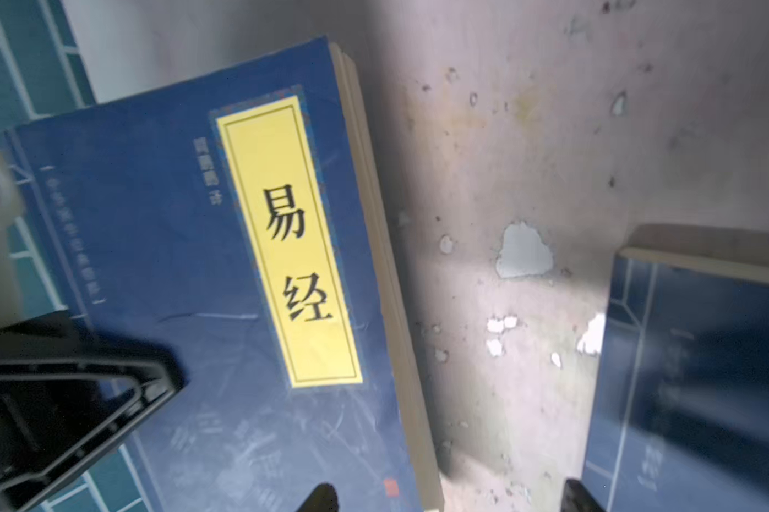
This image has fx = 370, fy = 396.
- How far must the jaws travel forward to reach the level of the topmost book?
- 66 millimetres.
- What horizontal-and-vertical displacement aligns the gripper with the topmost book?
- Left 84 millimetres, up 48 millimetres.
